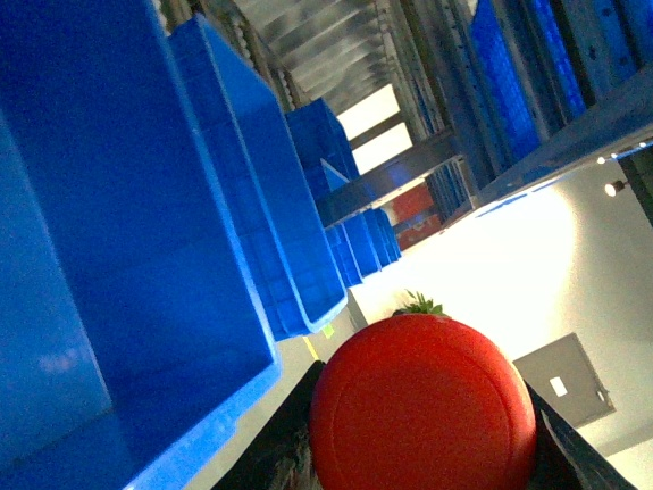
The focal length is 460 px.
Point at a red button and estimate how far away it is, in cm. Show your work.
Location: (424, 416)
Edge pixels: (310, 429), (535, 429)
Size in pixels = 535 − 310 = 225 px
Real size ≈ 3.7 cm
Depth = focal length × real size ÷ size in pixels = 460 × 3.7 ÷ 225 = 7.6 cm
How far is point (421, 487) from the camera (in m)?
0.072
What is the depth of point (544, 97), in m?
0.522
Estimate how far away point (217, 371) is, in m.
0.406
